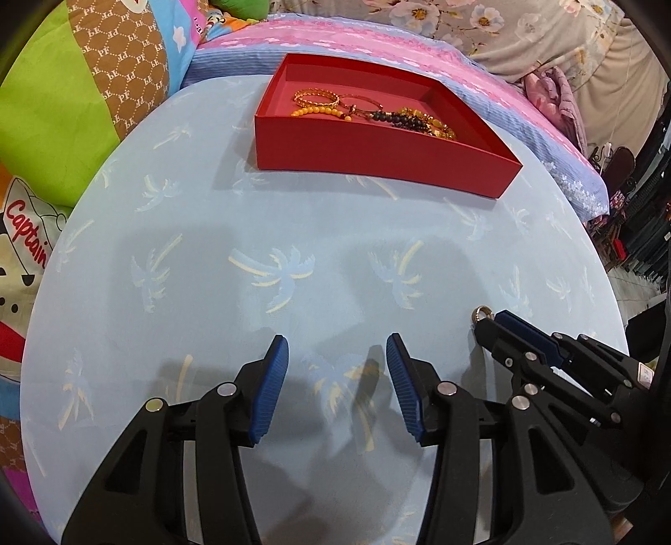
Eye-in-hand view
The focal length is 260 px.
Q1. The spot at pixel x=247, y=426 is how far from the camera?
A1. 0.06 m.

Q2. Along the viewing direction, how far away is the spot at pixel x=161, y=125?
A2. 0.21 m.

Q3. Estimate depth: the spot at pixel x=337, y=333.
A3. 0.14 m.

